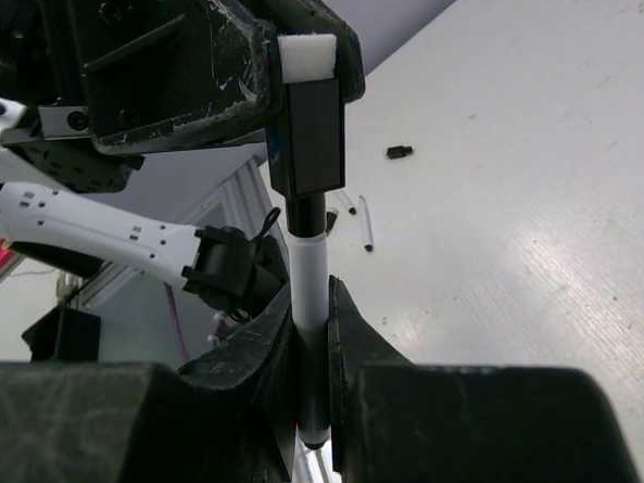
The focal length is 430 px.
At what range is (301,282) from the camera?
0.101 meters

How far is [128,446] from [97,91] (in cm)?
11.8

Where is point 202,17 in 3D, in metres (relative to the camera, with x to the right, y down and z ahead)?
(-0.024, -0.044, 0.084)

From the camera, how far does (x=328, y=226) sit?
0.613m

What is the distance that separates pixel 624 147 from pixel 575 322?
0.187m

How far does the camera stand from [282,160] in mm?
84

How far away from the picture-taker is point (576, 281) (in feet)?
1.268

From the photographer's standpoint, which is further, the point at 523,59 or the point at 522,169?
the point at 523,59

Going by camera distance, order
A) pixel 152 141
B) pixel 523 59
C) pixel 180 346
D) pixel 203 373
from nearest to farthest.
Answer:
pixel 203 373, pixel 152 141, pixel 523 59, pixel 180 346

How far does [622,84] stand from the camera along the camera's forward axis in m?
0.440

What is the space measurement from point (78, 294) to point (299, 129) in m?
1.025

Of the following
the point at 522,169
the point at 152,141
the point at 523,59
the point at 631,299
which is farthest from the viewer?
the point at 523,59

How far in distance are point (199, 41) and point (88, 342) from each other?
834 mm

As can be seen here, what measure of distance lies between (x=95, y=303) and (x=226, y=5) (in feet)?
3.086

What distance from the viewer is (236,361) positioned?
0.080 m

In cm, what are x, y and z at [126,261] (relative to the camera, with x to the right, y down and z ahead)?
(-20.9, 2.1, 45.8)

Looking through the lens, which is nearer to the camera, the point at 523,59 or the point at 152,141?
the point at 152,141

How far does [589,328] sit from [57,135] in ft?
1.336

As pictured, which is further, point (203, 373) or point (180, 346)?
point (180, 346)

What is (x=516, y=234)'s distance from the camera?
1.438 feet

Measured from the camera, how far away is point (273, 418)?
7.9 centimetres

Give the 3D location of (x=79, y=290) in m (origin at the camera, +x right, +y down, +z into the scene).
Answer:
(-0.536, 0.108, 0.949)

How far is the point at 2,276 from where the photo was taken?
4.138 ft
